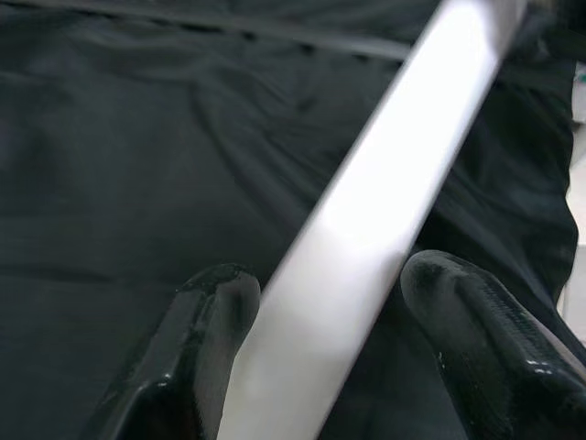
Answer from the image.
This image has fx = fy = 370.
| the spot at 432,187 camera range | 13.1 centimeters |
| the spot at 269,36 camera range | 21.0 centimeters |
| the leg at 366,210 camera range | 12.2 centimeters |
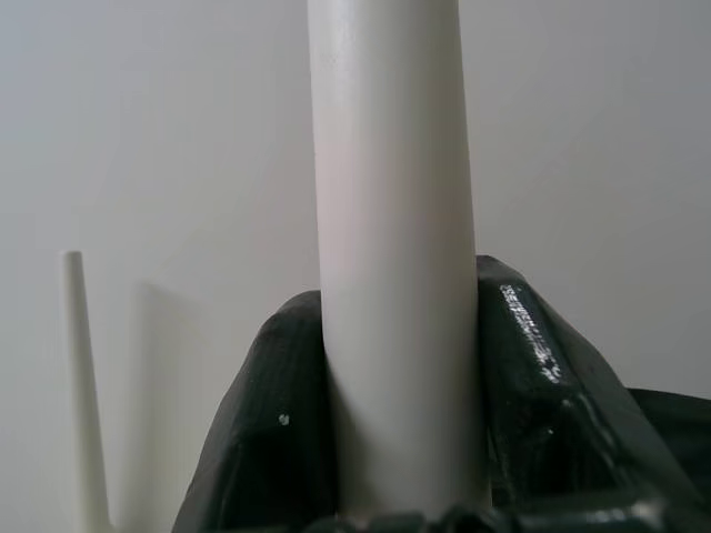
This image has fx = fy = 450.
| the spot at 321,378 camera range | 7.0 centimeters |
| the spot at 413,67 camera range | 7.0 centimeters |
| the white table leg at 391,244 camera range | 6.9 centimeters |
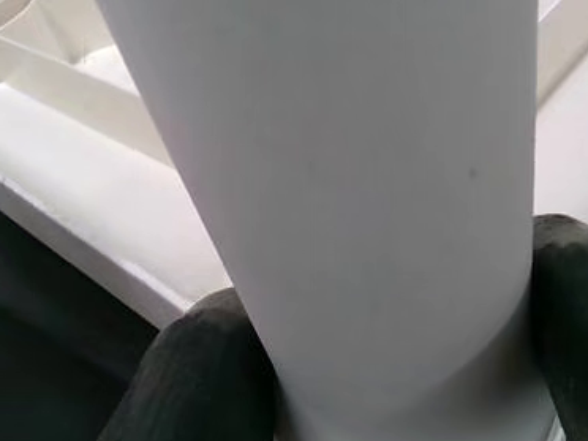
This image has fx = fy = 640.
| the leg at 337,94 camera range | 5.4 centimeters |
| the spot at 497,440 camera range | 7.7 centimeters |
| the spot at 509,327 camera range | 7.1 centimeters |
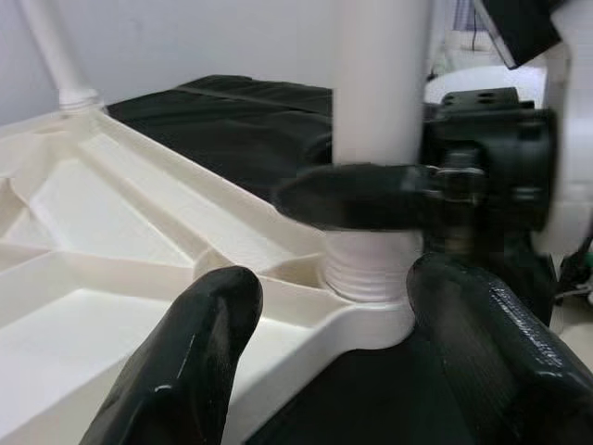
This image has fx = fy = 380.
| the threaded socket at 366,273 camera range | 16.8 centimeters |
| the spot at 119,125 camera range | 41.8 centimeters |
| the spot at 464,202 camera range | 11.8 centimeters |
